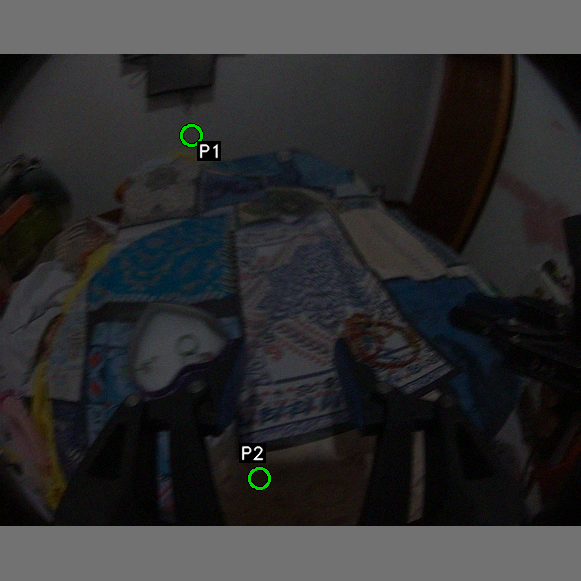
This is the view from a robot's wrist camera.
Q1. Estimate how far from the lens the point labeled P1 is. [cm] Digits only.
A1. 103.4

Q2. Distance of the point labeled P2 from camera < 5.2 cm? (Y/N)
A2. N

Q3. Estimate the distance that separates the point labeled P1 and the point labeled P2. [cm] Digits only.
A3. 152.8

